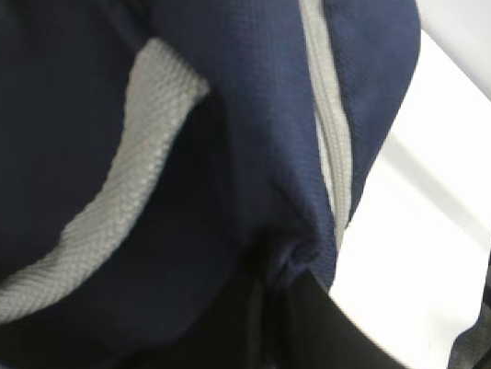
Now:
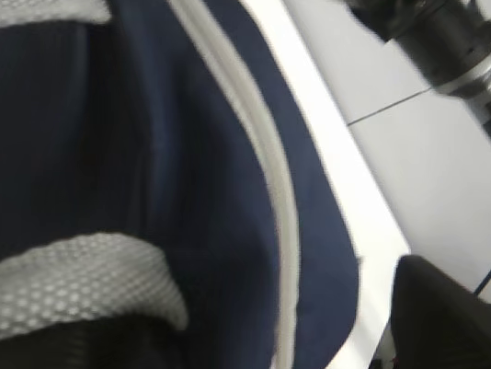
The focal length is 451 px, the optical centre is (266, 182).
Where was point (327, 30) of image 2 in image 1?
out of view
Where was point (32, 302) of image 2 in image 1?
moved
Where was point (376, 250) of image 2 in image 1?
[469, 120]
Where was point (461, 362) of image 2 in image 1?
on the gripper
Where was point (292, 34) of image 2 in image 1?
out of view
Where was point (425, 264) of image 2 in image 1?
on the gripper
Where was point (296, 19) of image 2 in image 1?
out of view
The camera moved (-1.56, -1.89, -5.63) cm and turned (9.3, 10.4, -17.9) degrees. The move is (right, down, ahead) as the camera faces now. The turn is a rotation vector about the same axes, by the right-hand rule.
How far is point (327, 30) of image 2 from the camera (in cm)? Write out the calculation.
Same point in image 1: out of view, so can't triangulate
Depth by eye ≈ 77.9 cm
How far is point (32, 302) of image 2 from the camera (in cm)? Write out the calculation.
Same point in image 1: it moved, so can't triangulate
Depth by eye ≈ 7.5 cm
